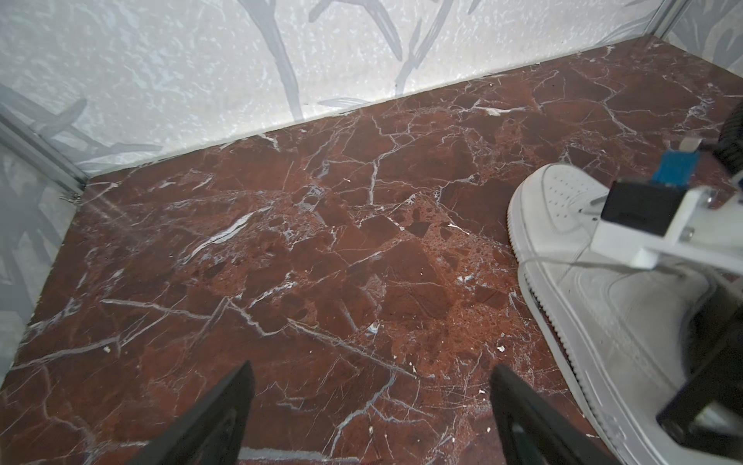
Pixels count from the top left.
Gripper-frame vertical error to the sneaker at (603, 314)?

58 millimeters down

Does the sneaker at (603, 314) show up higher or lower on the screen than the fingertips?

Higher

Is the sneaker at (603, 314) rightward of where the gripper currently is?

Yes

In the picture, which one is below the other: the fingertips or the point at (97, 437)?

The point at (97, 437)

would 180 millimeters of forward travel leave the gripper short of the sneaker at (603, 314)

No

